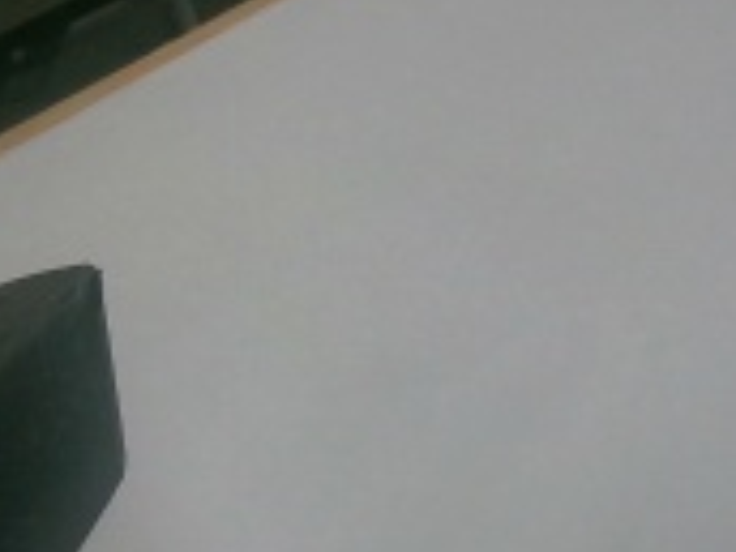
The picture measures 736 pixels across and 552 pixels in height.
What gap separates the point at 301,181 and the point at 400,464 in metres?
0.162

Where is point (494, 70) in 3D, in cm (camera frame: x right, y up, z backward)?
(5.9, 9.5, -43.3)

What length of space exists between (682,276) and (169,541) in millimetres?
181

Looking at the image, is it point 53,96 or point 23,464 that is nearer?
point 23,464

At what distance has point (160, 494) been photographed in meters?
0.277

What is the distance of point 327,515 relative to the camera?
10.12 inches

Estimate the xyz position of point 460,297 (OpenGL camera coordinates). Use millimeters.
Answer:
(32, -7, -315)

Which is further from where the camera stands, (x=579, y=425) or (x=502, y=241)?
(x=502, y=241)

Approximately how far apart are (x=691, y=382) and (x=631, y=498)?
0.148 feet

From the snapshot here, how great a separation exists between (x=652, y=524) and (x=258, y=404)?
0.418 ft

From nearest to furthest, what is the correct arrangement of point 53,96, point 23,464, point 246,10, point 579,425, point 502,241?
point 23,464 → point 579,425 → point 502,241 → point 246,10 → point 53,96

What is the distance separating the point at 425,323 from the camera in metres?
0.309

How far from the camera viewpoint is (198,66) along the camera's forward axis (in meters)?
0.499

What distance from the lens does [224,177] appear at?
1.337 ft

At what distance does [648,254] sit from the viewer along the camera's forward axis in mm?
312

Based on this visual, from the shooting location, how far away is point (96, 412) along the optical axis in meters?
0.092

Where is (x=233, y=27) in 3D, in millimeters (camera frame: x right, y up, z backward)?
(-72, 136, -531)

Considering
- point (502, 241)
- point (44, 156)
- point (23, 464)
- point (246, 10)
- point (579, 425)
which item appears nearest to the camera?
point (23, 464)

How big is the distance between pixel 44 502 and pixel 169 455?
211 mm

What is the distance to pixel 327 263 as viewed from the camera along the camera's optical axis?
1.135 ft

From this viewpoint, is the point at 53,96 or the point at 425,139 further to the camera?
the point at 53,96

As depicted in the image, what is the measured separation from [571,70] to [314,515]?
250 mm

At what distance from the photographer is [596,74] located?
16.21 inches
